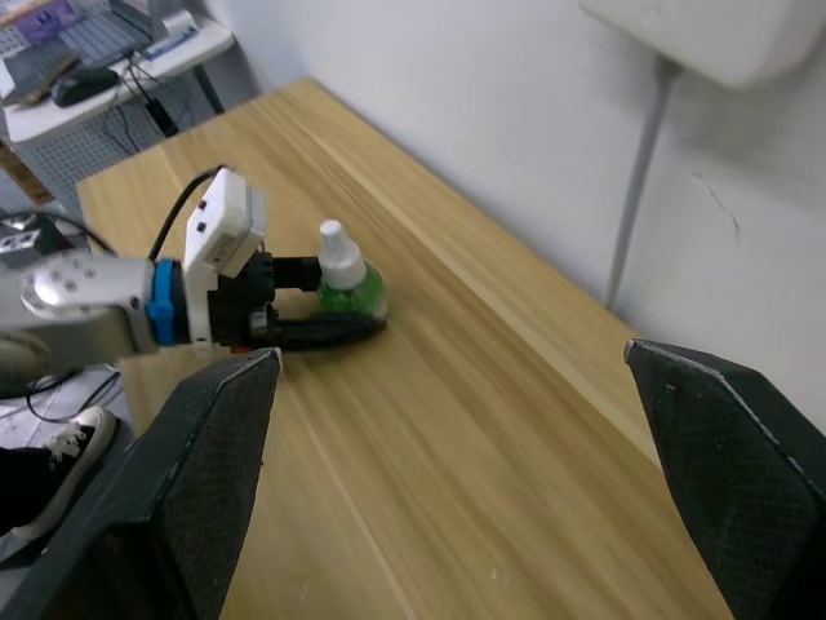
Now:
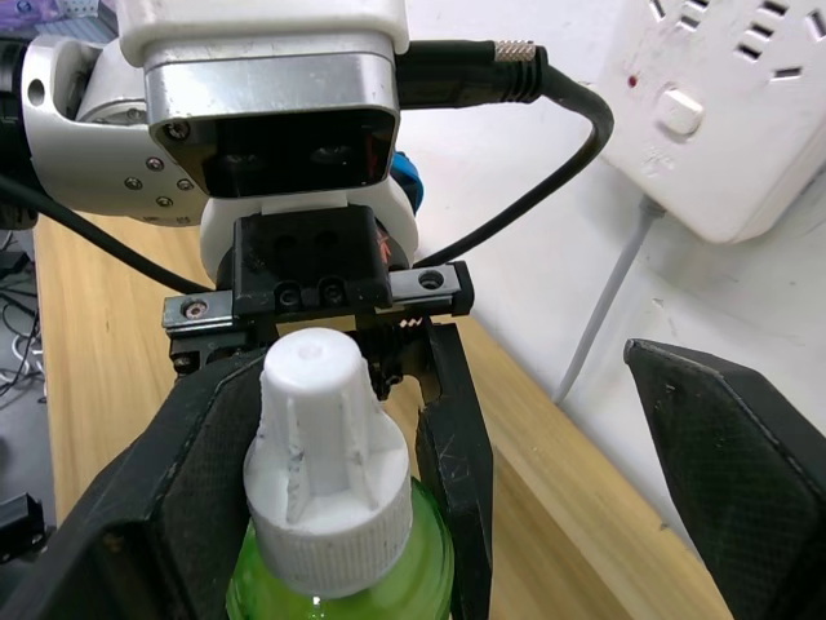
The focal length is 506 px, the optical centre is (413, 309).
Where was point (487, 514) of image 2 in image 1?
moved
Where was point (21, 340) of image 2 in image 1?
hidden
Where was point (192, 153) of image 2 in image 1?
moved
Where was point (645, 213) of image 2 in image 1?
[663, 77]
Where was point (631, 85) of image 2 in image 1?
out of view
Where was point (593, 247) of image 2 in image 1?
[615, 130]
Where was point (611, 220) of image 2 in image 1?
[628, 94]
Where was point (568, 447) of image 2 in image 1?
[622, 350]
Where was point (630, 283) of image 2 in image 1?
[662, 161]
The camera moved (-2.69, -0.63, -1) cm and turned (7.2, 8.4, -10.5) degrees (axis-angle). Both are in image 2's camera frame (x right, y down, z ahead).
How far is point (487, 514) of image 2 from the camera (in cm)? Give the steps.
Match in image 1: it moved, so can't triangulate
Depth ≈ 10.3 cm
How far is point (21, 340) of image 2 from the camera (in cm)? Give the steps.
Match in image 1: hidden, so can't triangulate
Depth ≈ 115.7 cm
